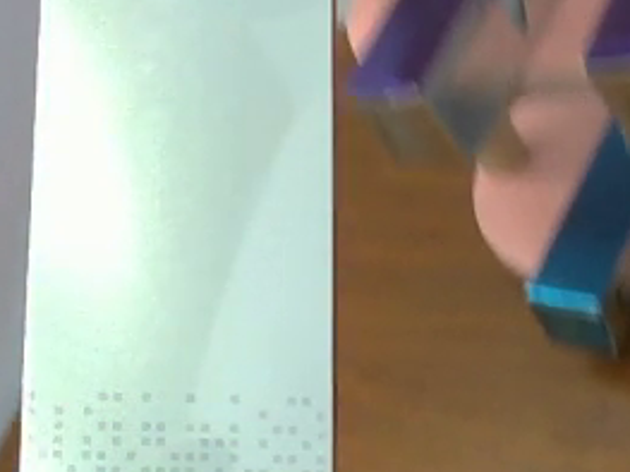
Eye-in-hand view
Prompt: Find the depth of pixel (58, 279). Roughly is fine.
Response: 12 cm

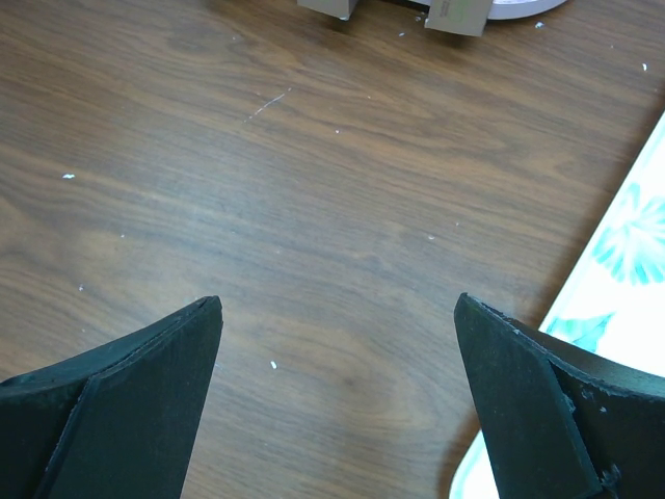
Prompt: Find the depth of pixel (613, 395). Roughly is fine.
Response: 6 cm

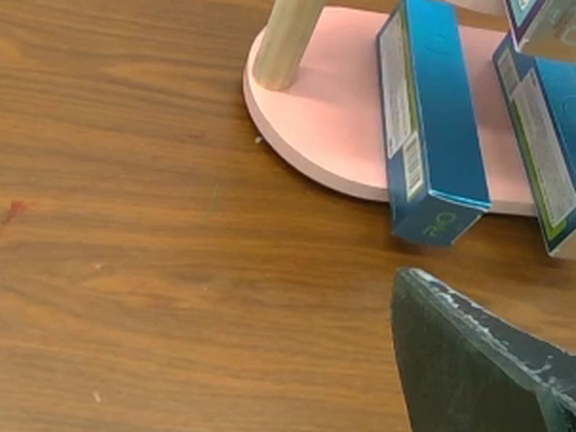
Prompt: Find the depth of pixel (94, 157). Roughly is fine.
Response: 48 cm

